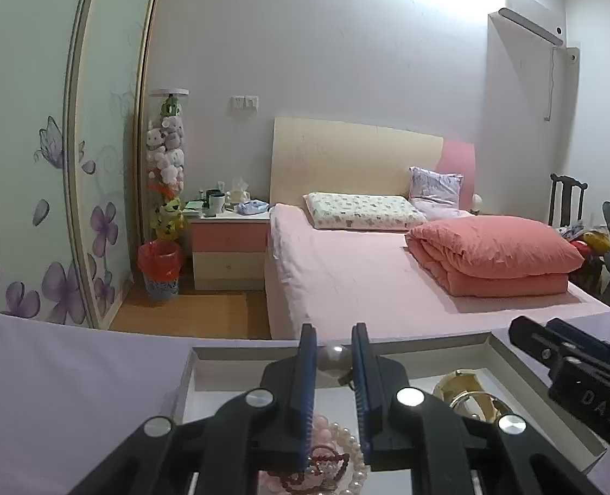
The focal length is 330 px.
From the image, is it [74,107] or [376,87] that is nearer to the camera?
[74,107]

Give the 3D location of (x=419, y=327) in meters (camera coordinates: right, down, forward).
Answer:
(0.344, 0.242, 0.947)

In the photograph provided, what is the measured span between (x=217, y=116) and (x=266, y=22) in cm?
68.7

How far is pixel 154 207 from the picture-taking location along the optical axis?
1.91 metres

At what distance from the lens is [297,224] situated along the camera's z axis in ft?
5.75

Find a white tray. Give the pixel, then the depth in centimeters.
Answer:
[205, 366], 28.2 centimeters

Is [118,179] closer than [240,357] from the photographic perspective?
No

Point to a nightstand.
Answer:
[227,246]

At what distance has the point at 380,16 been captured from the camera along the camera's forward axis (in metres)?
1.82

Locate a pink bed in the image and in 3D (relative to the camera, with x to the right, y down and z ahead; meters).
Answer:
(390, 268), at (0.348, 0.086, 1.331)

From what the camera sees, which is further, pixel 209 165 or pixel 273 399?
pixel 209 165

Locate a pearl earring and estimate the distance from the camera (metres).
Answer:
(334, 359), 0.113 metres

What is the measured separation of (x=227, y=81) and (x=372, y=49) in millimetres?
957

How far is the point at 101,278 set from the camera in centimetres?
142.7

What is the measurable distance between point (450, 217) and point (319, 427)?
1918 mm

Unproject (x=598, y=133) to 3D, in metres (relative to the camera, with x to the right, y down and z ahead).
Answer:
(2.450, -0.997, 1.876)

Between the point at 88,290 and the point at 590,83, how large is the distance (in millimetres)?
3868

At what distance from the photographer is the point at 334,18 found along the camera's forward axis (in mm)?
1792

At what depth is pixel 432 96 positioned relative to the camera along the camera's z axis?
80.83 inches

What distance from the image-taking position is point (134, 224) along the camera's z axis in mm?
1927

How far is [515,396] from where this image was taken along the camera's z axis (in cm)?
26.5
